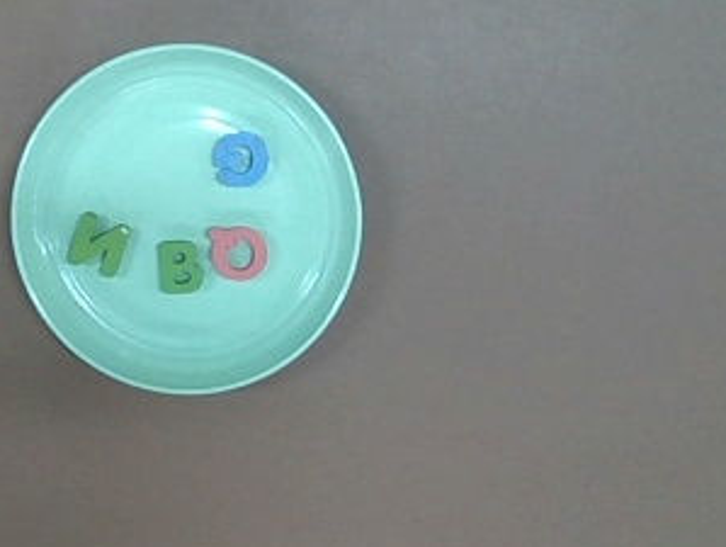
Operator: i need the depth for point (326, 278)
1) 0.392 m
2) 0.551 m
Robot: 2
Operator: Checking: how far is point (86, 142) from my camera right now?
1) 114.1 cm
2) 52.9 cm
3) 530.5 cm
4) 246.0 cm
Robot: 2
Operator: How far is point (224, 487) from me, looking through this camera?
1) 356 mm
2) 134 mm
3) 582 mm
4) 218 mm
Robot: 3
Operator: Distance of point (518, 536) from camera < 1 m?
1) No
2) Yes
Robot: 2
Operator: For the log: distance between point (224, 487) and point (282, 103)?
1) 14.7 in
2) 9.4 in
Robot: 2
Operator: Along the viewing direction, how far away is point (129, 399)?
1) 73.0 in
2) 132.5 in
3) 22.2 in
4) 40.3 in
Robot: 3
